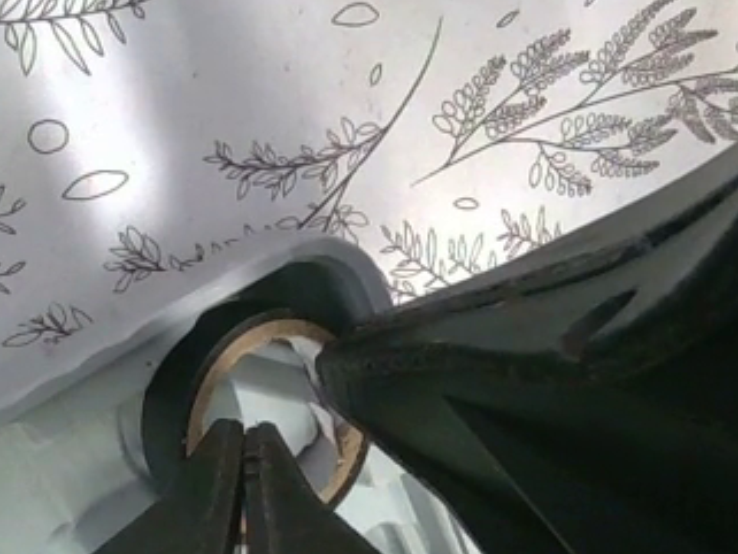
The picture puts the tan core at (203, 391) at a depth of 146 millimeters.
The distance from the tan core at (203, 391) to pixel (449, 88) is 77 millimeters.
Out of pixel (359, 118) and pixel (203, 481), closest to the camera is pixel (203, 481).
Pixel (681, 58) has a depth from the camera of 204 millimeters.
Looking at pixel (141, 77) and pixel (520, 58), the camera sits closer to pixel (141, 77).
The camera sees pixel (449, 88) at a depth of 178 millimeters.
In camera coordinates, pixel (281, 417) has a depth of 166 millimeters.
